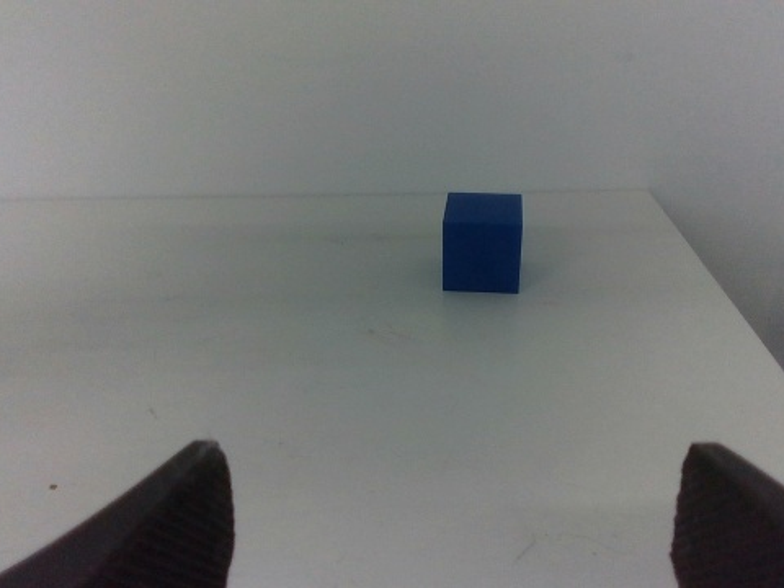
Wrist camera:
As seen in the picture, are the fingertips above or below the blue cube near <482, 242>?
In the picture, the fingertips are below the blue cube near <482, 242>.
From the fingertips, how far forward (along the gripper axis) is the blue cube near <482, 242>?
Still 352 millimeters.
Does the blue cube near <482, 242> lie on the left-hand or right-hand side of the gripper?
The answer is right.
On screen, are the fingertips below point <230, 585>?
No.
